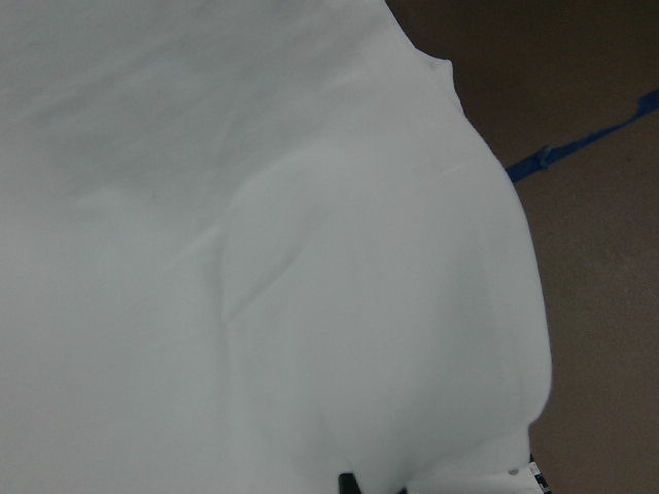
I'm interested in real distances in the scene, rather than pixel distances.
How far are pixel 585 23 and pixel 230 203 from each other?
0.215 meters

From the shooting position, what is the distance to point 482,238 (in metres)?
0.261

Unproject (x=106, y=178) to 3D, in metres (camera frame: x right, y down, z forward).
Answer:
(-0.131, -0.039, 0.277)

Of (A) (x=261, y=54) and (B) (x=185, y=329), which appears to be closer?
(A) (x=261, y=54)

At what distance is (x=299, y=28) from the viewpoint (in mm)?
255

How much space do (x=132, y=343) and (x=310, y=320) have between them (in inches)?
4.35

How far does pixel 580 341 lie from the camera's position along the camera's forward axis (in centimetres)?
29.6

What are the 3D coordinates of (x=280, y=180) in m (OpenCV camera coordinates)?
(-0.029, -0.037, 0.270)

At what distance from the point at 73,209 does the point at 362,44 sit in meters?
0.191

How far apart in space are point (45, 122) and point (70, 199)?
45 millimetres

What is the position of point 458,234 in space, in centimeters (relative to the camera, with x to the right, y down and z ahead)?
(7.0, -0.6, 26.0)

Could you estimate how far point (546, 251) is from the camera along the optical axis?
0.282m

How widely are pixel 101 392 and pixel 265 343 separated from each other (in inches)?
4.17

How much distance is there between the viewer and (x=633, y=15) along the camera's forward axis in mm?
248

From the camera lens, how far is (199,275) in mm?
280

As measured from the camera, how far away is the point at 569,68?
10.06 inches

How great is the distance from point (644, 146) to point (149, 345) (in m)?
0.305

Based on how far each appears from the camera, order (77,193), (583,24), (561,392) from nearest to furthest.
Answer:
1. (583,24)
2. (77,193)
3. (561,392)

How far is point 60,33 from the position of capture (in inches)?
10.19

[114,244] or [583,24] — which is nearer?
[583,24]

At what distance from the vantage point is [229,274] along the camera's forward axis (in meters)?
0.278

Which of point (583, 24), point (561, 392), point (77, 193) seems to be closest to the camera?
point (583, 24)
